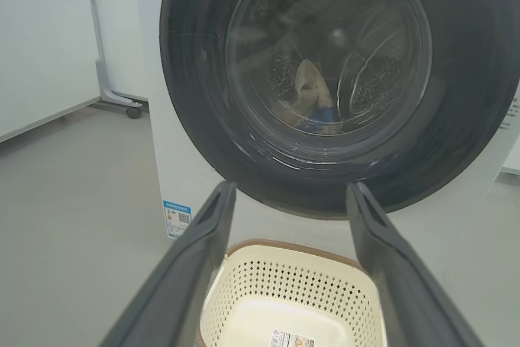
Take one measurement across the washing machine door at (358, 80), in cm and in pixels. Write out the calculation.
Physical size ≈ 47.3 cm
Edges: (165, 80), (518, 80)
Size in pixels = 518 - 165 = 353 px
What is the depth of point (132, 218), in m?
0.76
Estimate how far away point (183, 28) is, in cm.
40.6
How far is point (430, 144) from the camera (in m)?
0.40
